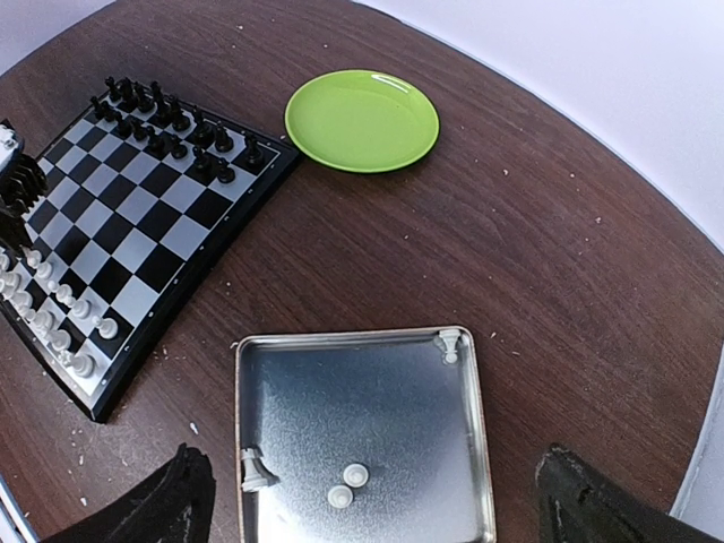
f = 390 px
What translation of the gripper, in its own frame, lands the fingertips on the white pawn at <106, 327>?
Left 0.194 m, down 0.047 m, forward 0.136 m.
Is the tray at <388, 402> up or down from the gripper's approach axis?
Down.
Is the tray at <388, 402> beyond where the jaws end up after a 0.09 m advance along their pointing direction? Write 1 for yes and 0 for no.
1
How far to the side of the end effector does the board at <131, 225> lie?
Left 0.201 m.
